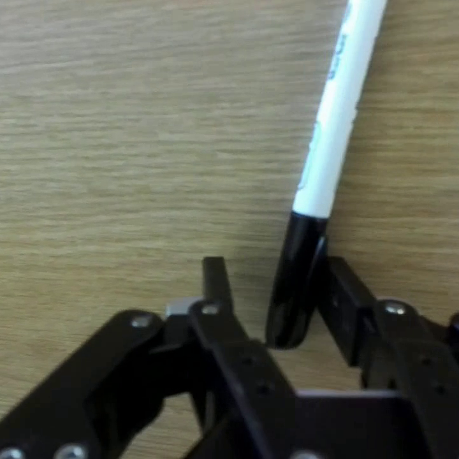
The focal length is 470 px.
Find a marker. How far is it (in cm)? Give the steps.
Pixel: (302, 236)
Edges: (303, 166), (340, 175)
Apparent span = √((340 - 303)² + (175 - 166)²) = 38 px
True span ≈ 1.2 cm
Depth = focal length · true span / apparent span = 470 · 1.2 / 38 = 14.8 cm
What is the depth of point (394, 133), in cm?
15.9
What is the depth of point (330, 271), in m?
0.161
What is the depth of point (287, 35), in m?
0.161
